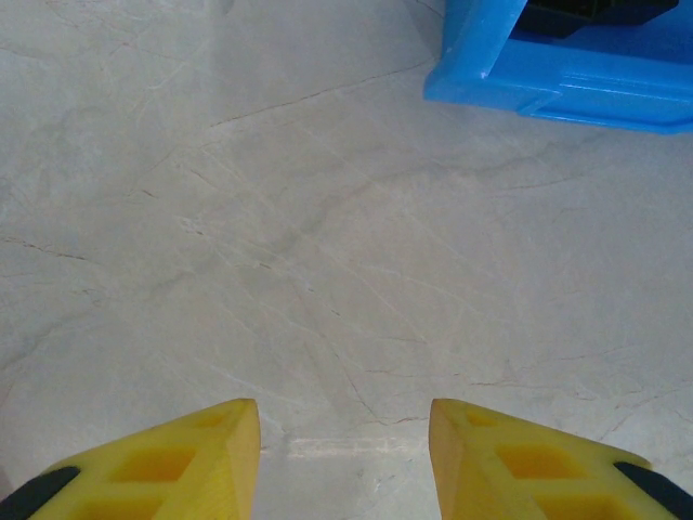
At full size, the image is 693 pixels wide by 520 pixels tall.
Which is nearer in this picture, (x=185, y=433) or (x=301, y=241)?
(x=185, y=433)

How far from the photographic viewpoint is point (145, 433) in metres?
0.073

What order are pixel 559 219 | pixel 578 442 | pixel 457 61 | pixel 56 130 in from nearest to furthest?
pixel 578 442
pixel 457 61
pixel 56 130
pixel 559 219

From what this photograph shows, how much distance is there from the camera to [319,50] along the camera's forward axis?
18.6 cm

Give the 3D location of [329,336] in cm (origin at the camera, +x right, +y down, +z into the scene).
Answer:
(-0.5, 3.5, 20.1)

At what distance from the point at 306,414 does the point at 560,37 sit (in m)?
0.206

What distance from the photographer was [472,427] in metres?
0.075

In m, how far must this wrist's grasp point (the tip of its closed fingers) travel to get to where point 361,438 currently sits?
0.126

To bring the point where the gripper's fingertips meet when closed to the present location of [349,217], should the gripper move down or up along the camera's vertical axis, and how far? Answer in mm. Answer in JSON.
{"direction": "up", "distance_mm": 55}

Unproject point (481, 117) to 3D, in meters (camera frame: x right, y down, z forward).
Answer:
(0.066, -0.067, 0.198)

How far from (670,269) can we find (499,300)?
0.308 ft

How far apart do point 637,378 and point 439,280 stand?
0.402 ft

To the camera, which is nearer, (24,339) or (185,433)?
(185,433)

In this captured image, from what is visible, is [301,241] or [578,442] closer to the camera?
[578,442]

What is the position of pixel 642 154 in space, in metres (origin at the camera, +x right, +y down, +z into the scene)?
(0.150, -0.053, 0.208)

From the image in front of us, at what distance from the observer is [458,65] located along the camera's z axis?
0.135m

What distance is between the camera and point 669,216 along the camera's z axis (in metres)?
0.213

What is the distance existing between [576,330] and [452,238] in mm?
82

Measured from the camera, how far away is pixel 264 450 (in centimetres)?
20.3

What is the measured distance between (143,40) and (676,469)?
0.341 m

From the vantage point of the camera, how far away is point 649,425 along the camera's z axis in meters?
0.225

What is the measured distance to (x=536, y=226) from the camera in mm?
206

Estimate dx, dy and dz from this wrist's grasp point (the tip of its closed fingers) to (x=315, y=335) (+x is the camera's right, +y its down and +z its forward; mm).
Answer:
(-12, -1, 107)

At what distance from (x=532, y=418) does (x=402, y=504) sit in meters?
0.080

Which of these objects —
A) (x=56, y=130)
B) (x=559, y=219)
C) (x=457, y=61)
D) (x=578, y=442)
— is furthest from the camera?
(x=559, y=219)

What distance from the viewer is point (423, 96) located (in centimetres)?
19.3

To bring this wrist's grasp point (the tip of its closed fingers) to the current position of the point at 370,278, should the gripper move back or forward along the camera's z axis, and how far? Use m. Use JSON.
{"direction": "forward", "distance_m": 0.107}
